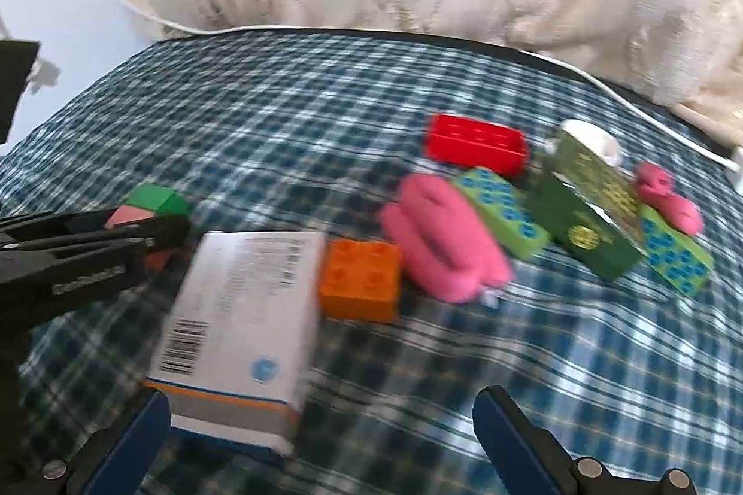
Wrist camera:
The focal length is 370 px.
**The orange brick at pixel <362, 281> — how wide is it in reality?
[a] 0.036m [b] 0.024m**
a

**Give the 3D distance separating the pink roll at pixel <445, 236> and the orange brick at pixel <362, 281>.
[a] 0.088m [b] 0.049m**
b

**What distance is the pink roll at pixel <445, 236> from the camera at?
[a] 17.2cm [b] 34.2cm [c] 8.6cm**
a

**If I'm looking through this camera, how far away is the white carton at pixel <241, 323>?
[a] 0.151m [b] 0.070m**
a

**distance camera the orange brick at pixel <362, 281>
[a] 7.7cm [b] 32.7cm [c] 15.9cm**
c

